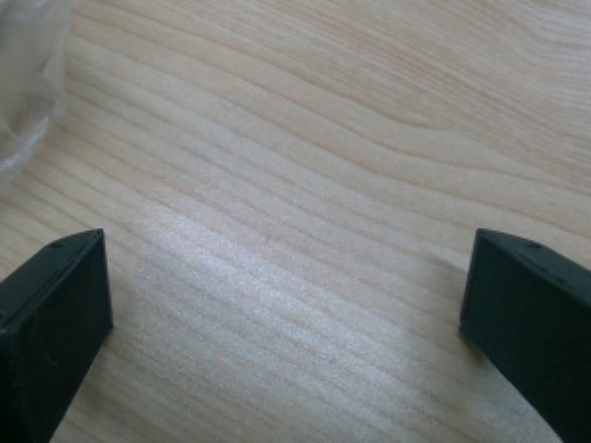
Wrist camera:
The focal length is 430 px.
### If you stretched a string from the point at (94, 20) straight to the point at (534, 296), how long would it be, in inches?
Somewhere around 5.6 in.

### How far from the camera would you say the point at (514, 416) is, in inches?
Its depth is about 4.0 in.

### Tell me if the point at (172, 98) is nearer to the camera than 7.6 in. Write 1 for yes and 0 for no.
1

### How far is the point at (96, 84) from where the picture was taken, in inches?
Looks like 4.9 in.

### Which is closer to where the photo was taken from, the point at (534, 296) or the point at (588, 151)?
The point at (534, 296), it seems.

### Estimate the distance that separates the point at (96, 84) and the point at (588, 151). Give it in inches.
About 5.6 in, straight-line.

